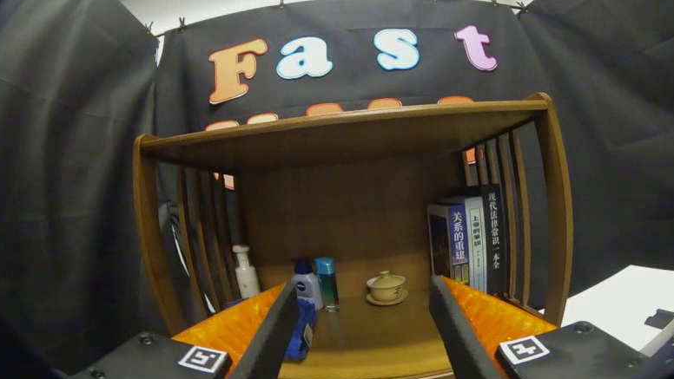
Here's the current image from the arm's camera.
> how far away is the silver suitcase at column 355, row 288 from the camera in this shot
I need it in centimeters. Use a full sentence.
The camera can't see the silver suitcase from here.
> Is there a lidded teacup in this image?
Yes
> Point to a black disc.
This photo doesn't show any black disc.
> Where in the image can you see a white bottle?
column 247, row 271
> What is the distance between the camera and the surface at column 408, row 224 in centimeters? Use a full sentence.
From the viewpoint of this photo, the surface at column 408, row 224 is 65.9 centimeters away.
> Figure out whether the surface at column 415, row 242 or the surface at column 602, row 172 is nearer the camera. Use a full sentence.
Between the surface at column 602, row 172 and the surface at column 415, row 242, the one closer to the camera is the surface at column 415, row 242.
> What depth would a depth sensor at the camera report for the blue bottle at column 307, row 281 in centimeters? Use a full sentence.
The distance between the lens and the blue bottle at column 307, row 281 is 58.4 centimeters.
